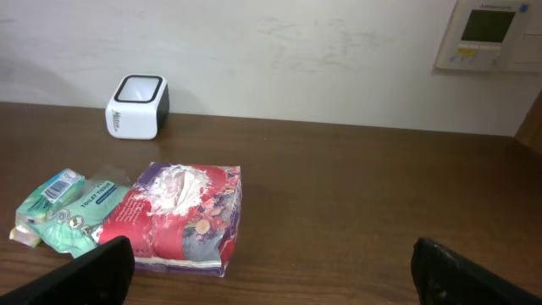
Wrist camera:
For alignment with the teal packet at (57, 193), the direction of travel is left.
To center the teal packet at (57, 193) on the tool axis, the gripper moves 9.1 inches left and 3.7 inches down.
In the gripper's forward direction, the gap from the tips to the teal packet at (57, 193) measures 7.0 inches.
